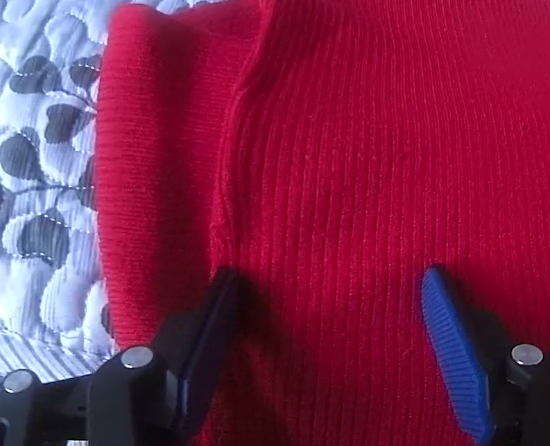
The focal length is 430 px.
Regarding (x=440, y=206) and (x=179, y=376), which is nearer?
(x=179, y=376)

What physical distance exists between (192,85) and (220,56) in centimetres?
1.6

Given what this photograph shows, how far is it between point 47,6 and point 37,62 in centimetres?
3.9

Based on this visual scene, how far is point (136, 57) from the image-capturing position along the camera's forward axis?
13.8 centimetres

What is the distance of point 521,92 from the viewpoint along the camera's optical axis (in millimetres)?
144

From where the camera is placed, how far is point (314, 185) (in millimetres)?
127

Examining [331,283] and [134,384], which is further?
[331,283]

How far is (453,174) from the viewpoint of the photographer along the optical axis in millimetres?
129

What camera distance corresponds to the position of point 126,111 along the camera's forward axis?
0.438 ft

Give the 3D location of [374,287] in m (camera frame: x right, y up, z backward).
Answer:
(0.028, -0.019, -0.119)

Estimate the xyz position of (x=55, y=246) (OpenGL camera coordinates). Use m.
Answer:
(-0.076, -0.010, -0.134)

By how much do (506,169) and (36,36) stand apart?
207 mm

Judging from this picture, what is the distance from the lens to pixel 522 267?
11.9 centimetres

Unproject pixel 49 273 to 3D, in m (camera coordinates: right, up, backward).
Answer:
(-0.077, -0.019, -0.131)

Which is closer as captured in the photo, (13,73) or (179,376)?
(179,376)

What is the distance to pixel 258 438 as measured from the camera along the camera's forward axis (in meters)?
0.11

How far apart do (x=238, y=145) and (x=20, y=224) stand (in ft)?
0.28

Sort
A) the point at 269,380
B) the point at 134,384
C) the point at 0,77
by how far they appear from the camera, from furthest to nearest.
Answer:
the point at 0,77
the point at 269,380
the point at 134,384

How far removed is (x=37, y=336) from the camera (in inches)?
4.87

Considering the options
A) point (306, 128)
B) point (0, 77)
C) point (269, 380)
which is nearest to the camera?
point (269, 380)

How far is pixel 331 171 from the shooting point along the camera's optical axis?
128mm

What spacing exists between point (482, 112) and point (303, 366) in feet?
0.35

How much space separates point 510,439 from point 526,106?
129mm
